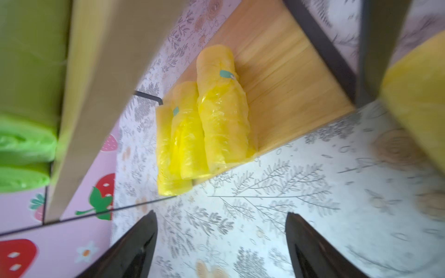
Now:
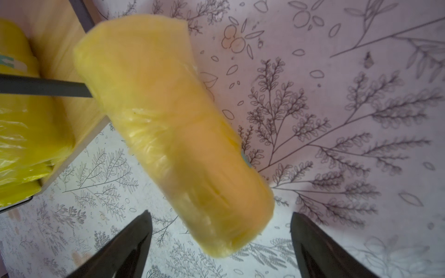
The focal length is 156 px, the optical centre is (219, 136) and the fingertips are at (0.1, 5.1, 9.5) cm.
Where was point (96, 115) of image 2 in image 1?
[306, 124]
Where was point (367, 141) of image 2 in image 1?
out of view
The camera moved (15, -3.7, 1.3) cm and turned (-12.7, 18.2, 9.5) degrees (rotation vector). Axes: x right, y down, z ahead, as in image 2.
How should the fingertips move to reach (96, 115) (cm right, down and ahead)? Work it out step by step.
Match in image 1: (306, 124)
Lens distortion: small
With the camera's turn undone = (306, 124) rotated by (12.7, -18.2, -9.5) degrees = (246, 82)
Shift in x = 246 - 96 = 150 px
Pixels from centre = 246 - 219 = 27 px
Depth = (focal length · move right - pixels from centre · move ahead) / shift = (156 · 15 - 27 · 1.3) / 150 = (2340 - 35.1) / 150 = 2304.9 / 150 = 15.4 cm
Right of the camera ≈ -12.2 cm
Down from the camera ≈ -1.9 cm
Offset = (right, down, depth) - fingertips = (-12.2, -1.9, 15.4) - (0.1, 5.1, 9.5) = (-12.3, -7.0, 5.9) cm
Between the fingers? no
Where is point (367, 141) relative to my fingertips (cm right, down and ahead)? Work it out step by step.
Match in image 1: out of view, so can't triangulate
Depth ≈ 8.6 cm
Right of the camera = (x - centre x) · depth / focal length = (367 - 219) · 8.6 / 156 = 8.2 cm
Down from the camera = (y - centre y) · depth / focal length = (141 - 136) · 8.6 / 156 = 0.3 cm
Offset = (right, down, depth) - fingertips = (8.2, 0.3, 8.6) - (0.1, 5.1, 9.5) = (8.1, -4.8, -0.9) cm
Between the fingers? no
